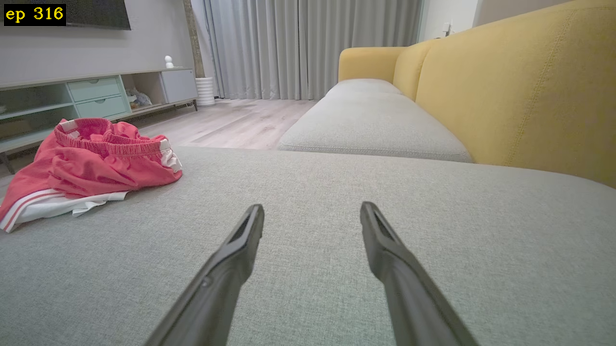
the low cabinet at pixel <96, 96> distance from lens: 182.2 centimeters
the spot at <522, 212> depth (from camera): 27.9 centimeters
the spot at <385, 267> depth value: 8.0 centimeters
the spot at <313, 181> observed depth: 34.7 centimeters
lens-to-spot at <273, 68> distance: 366.6 centimeters
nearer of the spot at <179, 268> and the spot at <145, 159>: the spot at <179, 268>
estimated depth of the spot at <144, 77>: 245.1 centimeters
